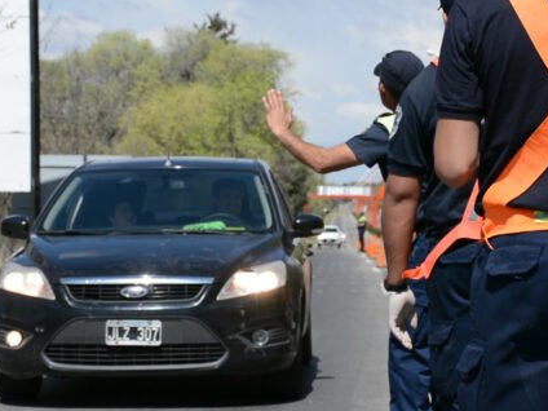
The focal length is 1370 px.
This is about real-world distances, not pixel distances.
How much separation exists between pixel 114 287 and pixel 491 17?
17.9 feet

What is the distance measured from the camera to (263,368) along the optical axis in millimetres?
8605

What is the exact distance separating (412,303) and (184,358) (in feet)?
9.72

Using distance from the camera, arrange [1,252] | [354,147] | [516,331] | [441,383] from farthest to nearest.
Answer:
[1,252], [354,147], [441,383], [516,331]

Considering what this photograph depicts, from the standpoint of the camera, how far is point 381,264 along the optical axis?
38.0 m

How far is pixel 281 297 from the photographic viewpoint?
28.6 ft

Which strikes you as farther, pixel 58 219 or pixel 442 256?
pixel 58 219

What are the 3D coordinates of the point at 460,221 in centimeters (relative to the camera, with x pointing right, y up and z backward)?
(71, -6, -519)

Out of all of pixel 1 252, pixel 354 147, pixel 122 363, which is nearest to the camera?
pixel 354 147

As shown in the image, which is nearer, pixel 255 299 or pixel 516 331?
pixel 516 331

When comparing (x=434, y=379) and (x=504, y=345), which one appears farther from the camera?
(x=434, y=379)

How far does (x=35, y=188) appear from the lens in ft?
89.3

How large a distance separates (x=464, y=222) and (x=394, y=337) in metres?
1.42

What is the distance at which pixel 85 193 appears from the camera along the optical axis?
9869 mm

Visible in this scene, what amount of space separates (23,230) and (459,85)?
6.41 meters

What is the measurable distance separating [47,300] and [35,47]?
19262mm

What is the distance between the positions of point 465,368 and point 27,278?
5698 mm

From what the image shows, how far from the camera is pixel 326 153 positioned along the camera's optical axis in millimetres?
6204

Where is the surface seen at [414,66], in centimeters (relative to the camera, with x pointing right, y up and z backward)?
(62, 61, -604)

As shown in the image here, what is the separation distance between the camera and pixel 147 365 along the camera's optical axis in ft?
27.7

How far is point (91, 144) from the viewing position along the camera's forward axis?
5468 centimetres

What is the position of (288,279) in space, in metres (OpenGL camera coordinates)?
(0.10, -0.48, -8.89)

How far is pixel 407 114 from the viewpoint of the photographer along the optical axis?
5.17 metres
